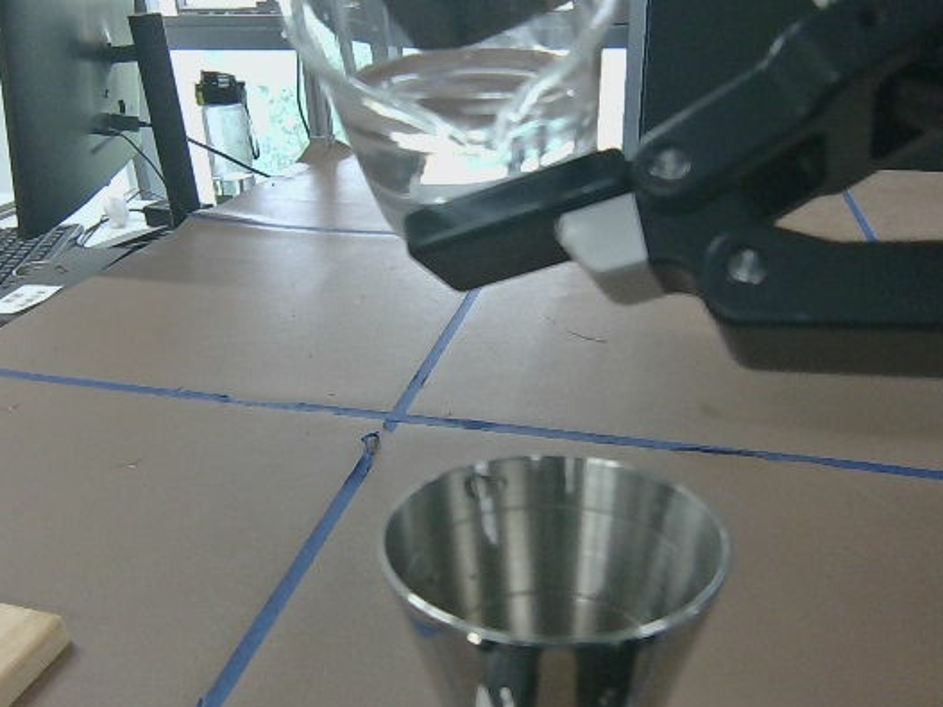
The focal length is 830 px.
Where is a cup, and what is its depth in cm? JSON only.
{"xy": [448, 40], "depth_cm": 12.8}
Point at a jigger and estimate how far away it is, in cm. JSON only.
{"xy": [555, 580], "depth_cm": 22.6}
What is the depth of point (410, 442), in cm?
56.5
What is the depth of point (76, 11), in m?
0.934
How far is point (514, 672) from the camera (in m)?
0.169
